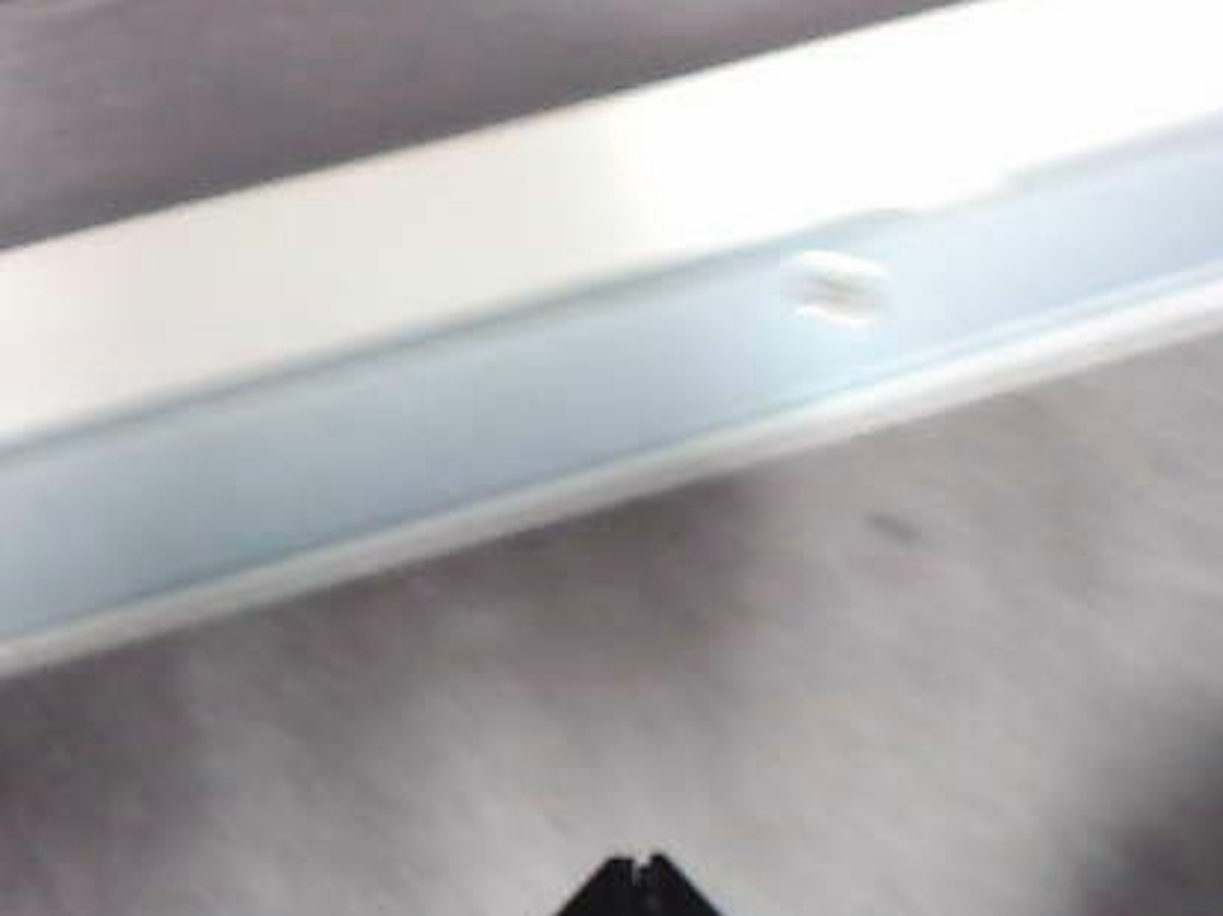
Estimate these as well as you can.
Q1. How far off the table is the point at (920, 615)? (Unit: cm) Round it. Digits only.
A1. 0

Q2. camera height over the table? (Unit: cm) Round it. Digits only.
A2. 19

